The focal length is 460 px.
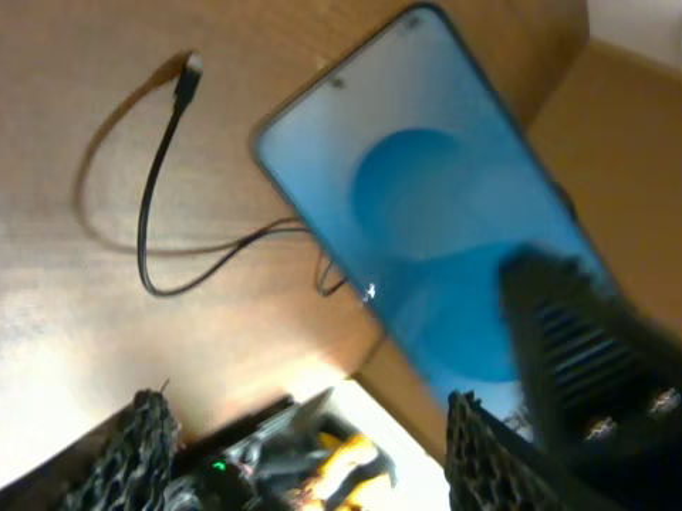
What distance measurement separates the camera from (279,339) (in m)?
0.578

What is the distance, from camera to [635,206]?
788mm

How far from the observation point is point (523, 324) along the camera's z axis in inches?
6.25

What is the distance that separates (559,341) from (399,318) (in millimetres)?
53

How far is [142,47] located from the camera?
0.221 m

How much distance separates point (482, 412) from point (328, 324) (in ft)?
1.981

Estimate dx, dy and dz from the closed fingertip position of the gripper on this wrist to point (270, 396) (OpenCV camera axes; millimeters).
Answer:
(-101, 180, 597)

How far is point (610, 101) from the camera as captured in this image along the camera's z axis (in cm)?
80.8

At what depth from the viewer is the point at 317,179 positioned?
15.4cm

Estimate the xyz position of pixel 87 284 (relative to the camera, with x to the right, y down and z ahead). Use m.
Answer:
(-0.161, 0.019, 0.284)

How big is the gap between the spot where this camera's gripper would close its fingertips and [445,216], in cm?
8.6

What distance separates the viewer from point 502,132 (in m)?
0.145

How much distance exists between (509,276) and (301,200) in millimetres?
74

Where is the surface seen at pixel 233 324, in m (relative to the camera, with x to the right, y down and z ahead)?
(-0.109, 0.070, 0.463)

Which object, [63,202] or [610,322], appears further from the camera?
[63,202]

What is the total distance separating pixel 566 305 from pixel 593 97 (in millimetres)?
815

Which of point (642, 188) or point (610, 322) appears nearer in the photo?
point (610, 322)

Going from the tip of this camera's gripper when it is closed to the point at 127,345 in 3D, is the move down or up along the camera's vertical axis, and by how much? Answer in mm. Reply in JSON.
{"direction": "down", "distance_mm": 37}

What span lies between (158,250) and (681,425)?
0.293 m

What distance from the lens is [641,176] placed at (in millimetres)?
785

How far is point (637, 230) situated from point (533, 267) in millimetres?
767

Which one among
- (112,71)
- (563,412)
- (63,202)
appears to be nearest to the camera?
(563,412)

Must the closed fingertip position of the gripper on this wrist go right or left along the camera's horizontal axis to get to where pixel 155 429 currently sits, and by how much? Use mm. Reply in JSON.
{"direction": "left", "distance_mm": 29}

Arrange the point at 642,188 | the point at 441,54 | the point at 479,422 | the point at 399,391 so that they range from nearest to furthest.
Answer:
the point at 479,422, the point at 441,54, the point at 642,188, the point at 399,391

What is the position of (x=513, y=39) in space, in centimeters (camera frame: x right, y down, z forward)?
(20.9, -26.4, 57.0)

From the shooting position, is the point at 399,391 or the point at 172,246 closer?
the point at 172,246

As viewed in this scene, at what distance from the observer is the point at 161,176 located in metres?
0.278
